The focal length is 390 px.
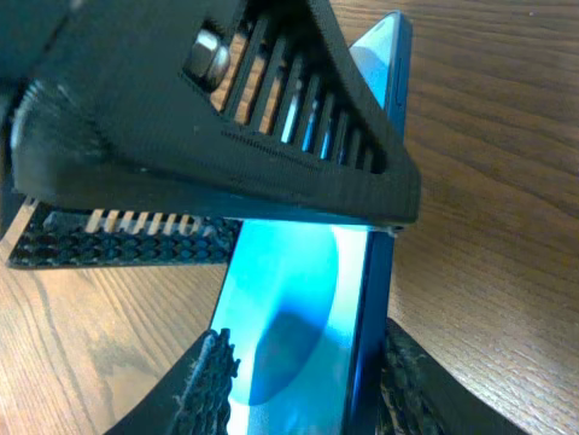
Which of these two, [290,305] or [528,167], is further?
[528,167]

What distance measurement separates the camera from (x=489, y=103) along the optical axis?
0.647 ft

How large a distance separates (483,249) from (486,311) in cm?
2.8

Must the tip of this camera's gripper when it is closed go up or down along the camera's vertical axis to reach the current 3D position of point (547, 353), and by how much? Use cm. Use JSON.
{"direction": "down", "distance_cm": 2.0}

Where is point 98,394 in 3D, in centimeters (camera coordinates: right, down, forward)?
(-15.3, 14.1, 30.9)

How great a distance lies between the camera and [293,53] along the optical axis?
7.3 cm

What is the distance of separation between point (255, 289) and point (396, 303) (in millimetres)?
101

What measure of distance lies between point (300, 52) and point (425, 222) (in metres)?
0.146

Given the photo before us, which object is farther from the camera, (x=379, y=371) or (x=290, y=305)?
(x=290, y=305)

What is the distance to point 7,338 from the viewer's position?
0.425 metres

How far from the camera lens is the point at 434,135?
0.685ft

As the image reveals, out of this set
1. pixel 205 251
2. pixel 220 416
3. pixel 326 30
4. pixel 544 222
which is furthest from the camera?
pixel 544 222

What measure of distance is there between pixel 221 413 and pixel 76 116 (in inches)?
3.19

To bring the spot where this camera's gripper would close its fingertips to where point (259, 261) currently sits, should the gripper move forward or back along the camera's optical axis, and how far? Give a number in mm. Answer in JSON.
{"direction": "forward", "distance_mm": 29}

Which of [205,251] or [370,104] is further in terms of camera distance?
[205,251]

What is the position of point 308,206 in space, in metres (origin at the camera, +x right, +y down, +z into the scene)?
(0.003, -0.002, 0.064)

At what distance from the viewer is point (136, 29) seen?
0.041 meters

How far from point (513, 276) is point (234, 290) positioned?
0.400 feet

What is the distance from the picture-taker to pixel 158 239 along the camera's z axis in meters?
0.136

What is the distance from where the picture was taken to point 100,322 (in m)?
0.335

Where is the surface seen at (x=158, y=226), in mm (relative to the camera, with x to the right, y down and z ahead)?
(-46, 3, 136)

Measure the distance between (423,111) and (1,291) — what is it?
520 mm

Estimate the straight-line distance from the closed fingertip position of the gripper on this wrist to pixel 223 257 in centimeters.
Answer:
6.2

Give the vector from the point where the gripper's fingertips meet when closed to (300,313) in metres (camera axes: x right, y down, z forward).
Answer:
(0.004, -0.011, 0.002)

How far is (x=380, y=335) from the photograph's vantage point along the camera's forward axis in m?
0.082

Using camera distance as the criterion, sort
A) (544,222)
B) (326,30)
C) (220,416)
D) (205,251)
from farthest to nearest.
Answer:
(544,222) > (205,251) > (220,416) > (326,30)

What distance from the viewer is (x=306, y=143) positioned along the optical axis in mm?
71
